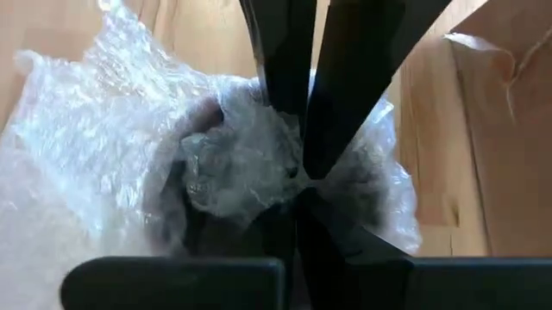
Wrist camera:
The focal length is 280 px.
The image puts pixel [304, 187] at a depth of 0.101 m.
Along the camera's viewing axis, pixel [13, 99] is 0.150 m out.
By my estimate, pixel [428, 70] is 0.183 m from the camera.
